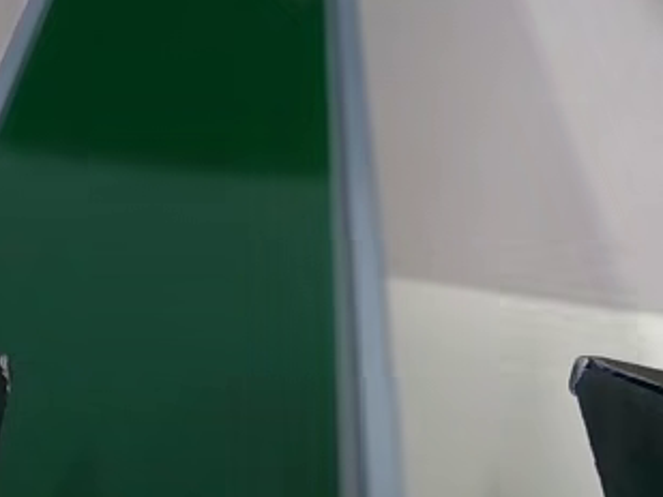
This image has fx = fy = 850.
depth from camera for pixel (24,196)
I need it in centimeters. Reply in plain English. 16.3 cm.
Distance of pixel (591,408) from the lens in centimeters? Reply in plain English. Its depth is about 10.8 cm.
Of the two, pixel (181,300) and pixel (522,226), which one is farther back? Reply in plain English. Pixel (522,226) is more distant.
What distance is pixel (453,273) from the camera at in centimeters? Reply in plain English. Roughly 25.9 cm.
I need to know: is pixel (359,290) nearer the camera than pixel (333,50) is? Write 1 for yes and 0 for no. 1
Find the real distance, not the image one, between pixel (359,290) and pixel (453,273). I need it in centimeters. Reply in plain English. I get 9.6 cm.
